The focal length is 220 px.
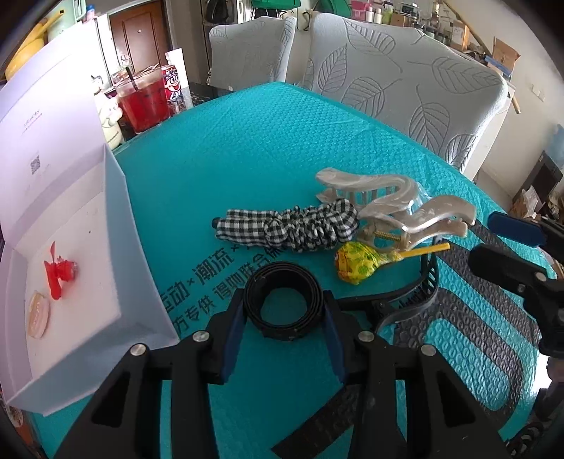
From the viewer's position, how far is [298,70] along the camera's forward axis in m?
0.60

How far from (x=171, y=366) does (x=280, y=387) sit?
0.221 ft

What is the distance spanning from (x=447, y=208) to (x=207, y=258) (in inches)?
6.69

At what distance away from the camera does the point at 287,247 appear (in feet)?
0.47

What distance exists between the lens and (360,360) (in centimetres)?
6.7

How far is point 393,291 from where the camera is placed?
0.12 meters

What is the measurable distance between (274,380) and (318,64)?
54.5 cm

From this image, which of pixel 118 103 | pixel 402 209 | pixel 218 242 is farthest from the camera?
pixel 118 103

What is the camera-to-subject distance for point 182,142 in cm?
23.9

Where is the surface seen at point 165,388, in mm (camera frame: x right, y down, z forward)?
(-73, 95, 98)

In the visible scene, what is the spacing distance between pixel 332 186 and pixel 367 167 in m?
0.08

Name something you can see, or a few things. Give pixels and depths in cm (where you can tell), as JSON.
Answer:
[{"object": "teal table mat", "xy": [247, 148], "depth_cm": 22.2}, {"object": "red bow", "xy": [58, 270]}, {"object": "red drink jug", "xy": [146, 102], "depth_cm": 25.0}, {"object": "black headband", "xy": [420, 293], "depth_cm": 12.8}, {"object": "black ring-shaped coil", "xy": [284, 303]}, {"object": "can", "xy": [173, 85], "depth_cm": 37.8}]

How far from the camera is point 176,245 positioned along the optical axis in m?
0.16

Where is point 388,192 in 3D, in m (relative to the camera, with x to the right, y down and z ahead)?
(0.074, -0.031, 0.133)

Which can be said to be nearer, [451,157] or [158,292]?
[158,292]

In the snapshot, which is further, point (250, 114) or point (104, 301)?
point (250, 114)

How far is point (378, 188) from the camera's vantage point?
136 millimetres

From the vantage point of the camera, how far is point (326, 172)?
0.16 metres
